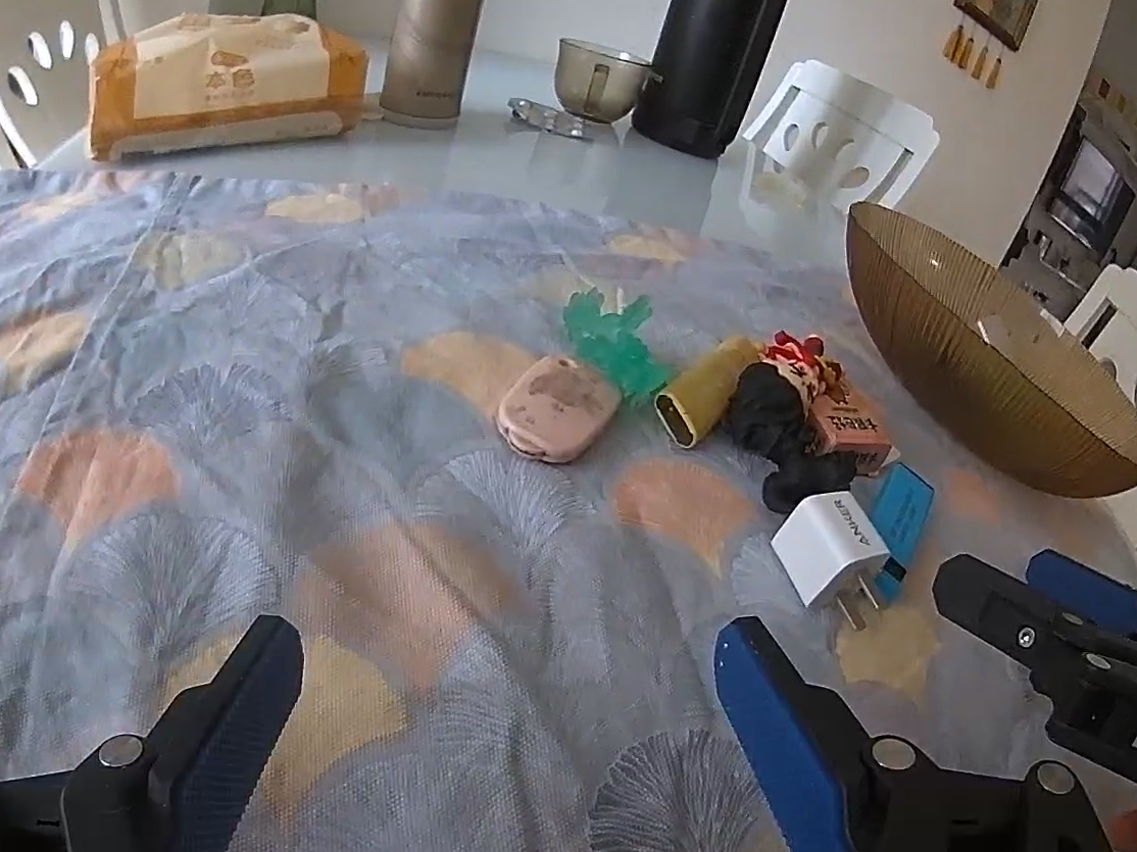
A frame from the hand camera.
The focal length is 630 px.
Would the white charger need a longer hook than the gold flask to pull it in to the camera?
no
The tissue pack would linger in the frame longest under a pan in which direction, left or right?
left
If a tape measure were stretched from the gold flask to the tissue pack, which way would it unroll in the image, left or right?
left
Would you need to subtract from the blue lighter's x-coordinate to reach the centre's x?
yes
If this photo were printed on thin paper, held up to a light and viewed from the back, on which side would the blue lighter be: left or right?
left
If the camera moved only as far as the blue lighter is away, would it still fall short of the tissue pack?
yes
